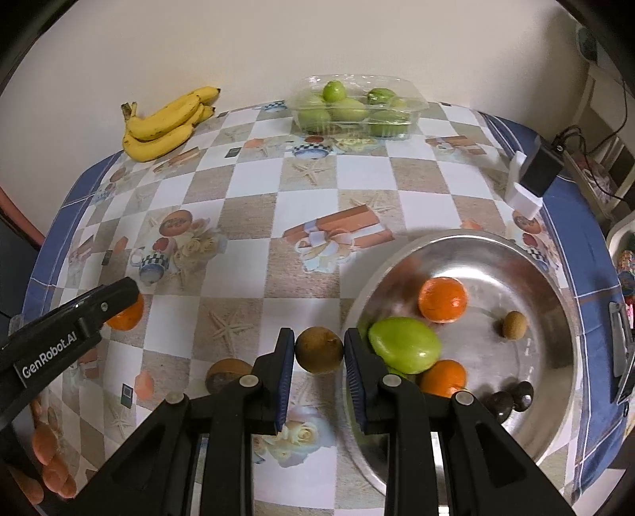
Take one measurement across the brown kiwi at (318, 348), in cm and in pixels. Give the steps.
Actual size ≈ 2.5 cm
Endpoints: (314, 326), (323, 373)
Size in the image = √((323 − 314)² + (373 − 326)²) = 48 px
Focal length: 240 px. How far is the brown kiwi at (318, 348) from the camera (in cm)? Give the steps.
Depth = focal length × actual size / size in the image = 240 × 2.5 / 48 = 12.5 cm
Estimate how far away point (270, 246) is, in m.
0.230
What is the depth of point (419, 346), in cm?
14.9
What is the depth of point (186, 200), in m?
0.275
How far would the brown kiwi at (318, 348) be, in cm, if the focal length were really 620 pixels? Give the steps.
Depth = focal length × actual size / size in the image = 620 × 2.5 / 48 = 32.3 cm
